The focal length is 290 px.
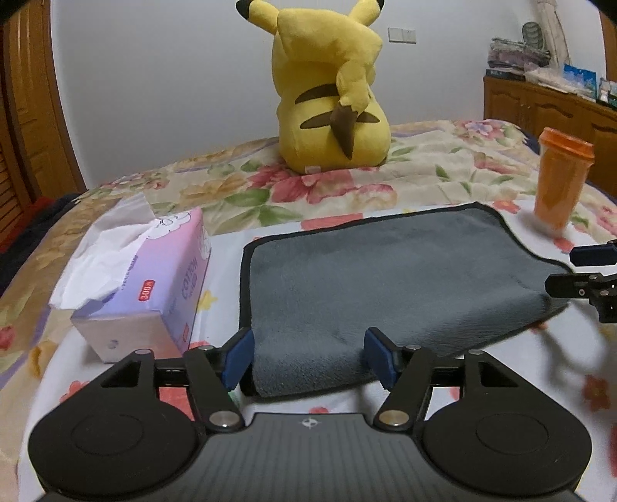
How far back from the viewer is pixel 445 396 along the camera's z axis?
0.154m

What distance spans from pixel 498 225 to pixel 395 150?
0.401 m

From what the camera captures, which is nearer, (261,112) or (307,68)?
(307,68)

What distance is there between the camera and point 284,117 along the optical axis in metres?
0.522

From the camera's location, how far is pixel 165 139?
1296mm

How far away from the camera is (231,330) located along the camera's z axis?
219 mm

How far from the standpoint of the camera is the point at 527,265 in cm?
22.0

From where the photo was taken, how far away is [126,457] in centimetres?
3.9

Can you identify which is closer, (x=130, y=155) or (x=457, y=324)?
(x=457, y=324)

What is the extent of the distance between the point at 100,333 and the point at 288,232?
0.739 feet

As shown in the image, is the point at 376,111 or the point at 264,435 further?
the point at 376,111

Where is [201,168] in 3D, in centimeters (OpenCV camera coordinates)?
(-27.8, -24.9, 65.9)

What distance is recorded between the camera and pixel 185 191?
0.560 metres

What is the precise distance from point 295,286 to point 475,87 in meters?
1.881

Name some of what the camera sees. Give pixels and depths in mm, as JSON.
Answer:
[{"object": "bed", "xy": [424, 162], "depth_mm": 540}]

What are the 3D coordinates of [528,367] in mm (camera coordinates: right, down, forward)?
(158, 72, 156)

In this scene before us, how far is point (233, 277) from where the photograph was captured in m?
0.275

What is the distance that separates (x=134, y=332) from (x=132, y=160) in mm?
1586
